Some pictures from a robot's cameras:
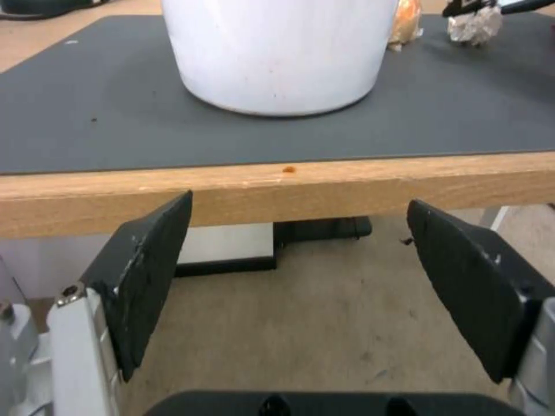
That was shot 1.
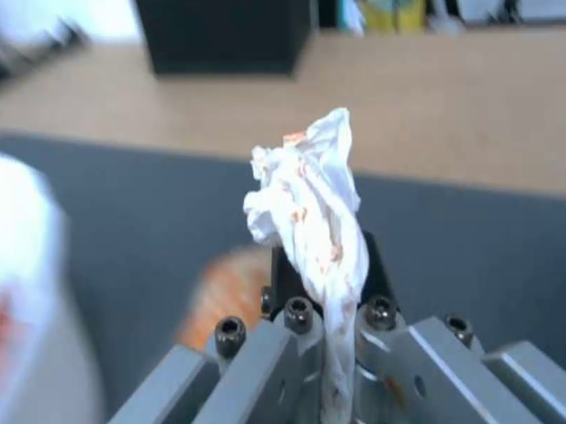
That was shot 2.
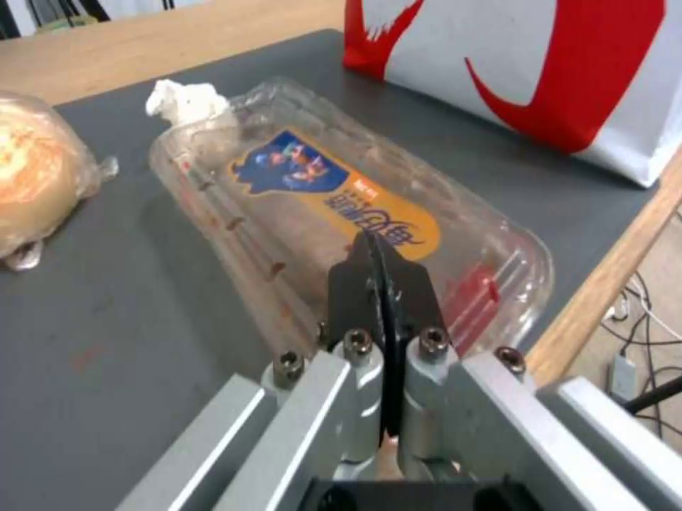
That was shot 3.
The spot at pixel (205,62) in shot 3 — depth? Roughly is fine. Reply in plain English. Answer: The camera is 39 cm from the spot at pixel (205,62) in shot 3.
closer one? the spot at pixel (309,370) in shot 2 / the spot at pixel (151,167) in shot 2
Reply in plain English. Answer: The spot at pixel (309,370) in shot 2 is nearer.
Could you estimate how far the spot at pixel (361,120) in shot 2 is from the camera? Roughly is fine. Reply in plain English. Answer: Roughly 33 cm.
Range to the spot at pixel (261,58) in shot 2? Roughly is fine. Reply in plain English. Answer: Roughly 42 cm.
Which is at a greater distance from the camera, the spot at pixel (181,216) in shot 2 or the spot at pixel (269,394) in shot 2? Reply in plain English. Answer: It's the spot at pixel (181,216) in shot 2.
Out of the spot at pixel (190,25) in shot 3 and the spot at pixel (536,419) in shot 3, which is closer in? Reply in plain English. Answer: The spot at pixel (536,419) in shot 3 is nearer the lens.
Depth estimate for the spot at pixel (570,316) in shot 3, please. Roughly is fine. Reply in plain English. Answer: Roughly 16 cm.
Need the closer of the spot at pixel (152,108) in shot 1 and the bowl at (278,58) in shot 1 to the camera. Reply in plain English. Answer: The bowl at (278,58) in shot 1, it seems.
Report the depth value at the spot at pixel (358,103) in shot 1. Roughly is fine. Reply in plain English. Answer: It's roughly 23 cm from the lens.
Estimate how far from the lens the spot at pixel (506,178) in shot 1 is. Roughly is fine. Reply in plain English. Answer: It's roughly 17 cm from the lens.
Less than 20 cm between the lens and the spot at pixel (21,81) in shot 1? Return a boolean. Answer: false
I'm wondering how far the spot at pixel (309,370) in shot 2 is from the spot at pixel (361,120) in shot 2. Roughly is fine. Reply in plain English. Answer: They're about 27 cm apart.
